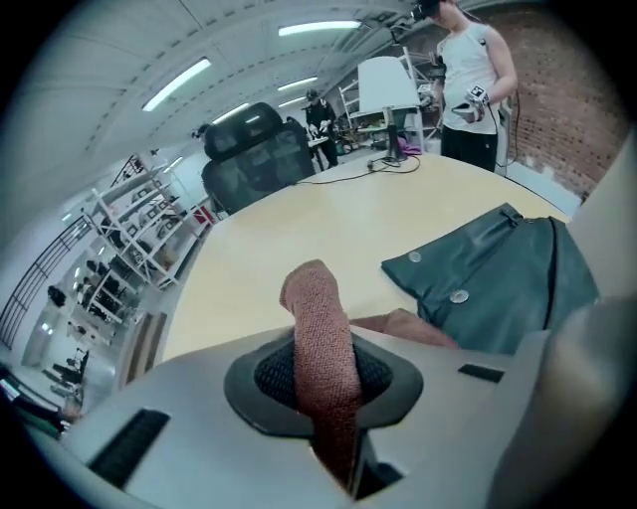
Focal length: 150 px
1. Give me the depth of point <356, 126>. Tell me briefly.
Estimated at 3.719 meters.
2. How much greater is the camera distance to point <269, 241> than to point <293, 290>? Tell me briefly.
It's 0.252 meters farther away.
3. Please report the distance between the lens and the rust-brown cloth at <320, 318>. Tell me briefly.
0.085 meters from the camera.
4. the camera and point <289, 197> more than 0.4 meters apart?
Yes
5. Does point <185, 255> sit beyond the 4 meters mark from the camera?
No
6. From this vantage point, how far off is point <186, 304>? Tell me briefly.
0.289 meters or so.
